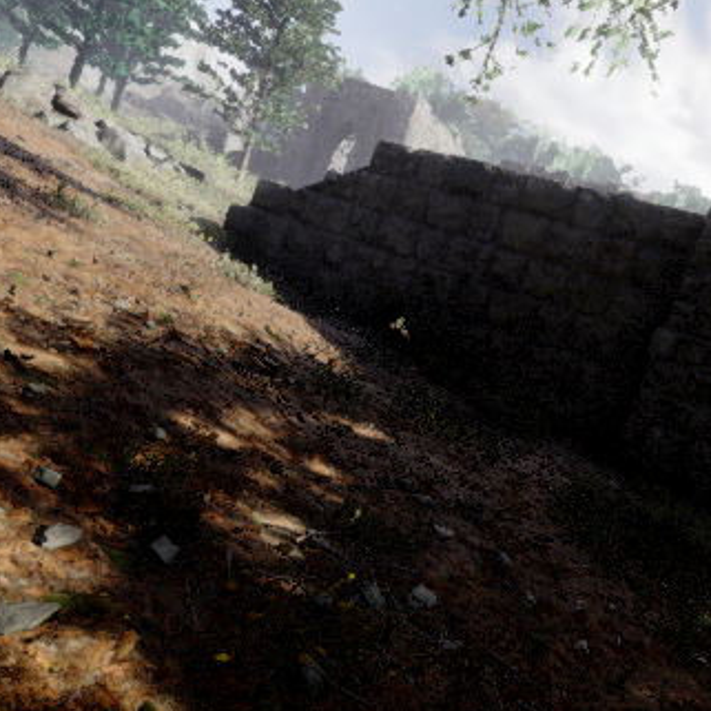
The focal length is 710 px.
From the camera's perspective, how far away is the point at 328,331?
25.7 feet

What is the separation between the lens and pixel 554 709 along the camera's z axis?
7.78ft

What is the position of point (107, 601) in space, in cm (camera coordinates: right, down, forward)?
(-66, 68, 200)

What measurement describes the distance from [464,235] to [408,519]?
20.3 ft

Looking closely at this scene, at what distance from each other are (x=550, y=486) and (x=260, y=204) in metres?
7.31

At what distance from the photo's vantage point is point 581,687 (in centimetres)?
258

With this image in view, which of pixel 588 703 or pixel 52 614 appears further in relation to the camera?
pixel 588 703

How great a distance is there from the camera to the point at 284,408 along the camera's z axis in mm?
4484

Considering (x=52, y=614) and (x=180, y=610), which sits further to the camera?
(x=180, y=610)

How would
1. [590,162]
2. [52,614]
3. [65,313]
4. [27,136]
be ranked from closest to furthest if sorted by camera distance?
1. [52,614]
2. [65,313]
3. [27,136]
4. [590,162]

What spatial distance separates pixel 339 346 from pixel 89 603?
18.5 ft

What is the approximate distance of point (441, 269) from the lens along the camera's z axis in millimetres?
9359

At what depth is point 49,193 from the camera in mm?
6389

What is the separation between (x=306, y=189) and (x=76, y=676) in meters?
9.66

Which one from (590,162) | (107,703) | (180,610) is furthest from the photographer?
(590,162)

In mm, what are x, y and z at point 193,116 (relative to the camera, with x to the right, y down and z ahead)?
(-13469, -20620, 70405)

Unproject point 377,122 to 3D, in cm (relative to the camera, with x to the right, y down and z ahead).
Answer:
(136, -1043, 3470)

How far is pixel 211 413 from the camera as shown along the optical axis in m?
3.74

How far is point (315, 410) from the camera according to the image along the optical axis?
461cm

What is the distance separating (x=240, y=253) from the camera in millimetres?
10533

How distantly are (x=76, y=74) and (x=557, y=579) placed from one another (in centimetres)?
3152

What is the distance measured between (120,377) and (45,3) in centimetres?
4045
